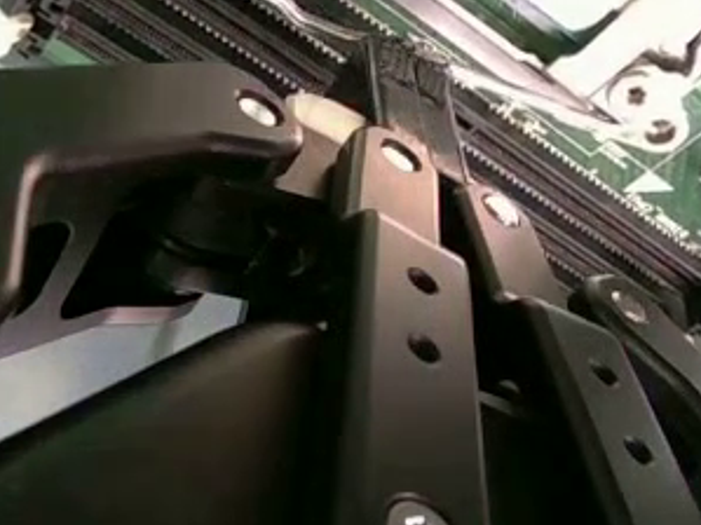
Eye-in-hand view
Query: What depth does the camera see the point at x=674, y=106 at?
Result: 16.6 cm
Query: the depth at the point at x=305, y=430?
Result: 8.3 cm
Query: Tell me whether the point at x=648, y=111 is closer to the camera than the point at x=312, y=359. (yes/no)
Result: no
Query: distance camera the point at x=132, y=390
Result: 7.8 cm
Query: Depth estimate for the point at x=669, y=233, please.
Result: 18.9 cm
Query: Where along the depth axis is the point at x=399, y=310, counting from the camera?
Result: 9.3 cm
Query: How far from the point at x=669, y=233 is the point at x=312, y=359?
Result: 12.0 cm
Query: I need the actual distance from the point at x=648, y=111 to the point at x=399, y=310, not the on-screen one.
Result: 8.9 cm
